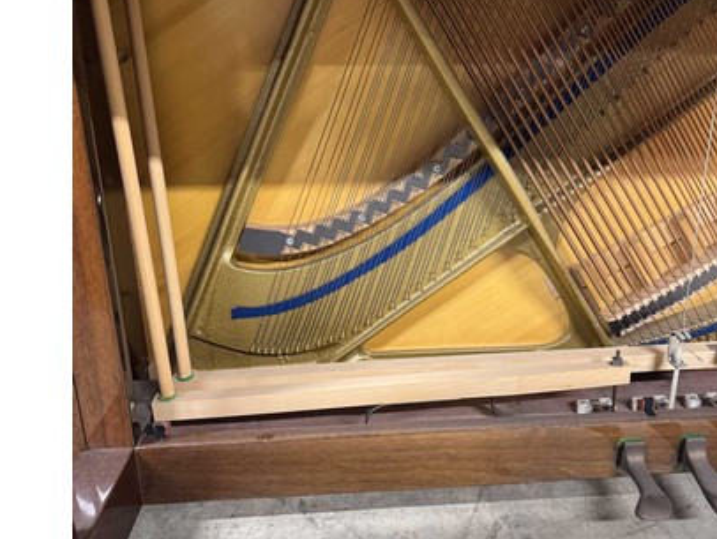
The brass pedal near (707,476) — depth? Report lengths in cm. 85.8 centimetres
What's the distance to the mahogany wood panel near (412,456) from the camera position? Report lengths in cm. 88.5 centimetres
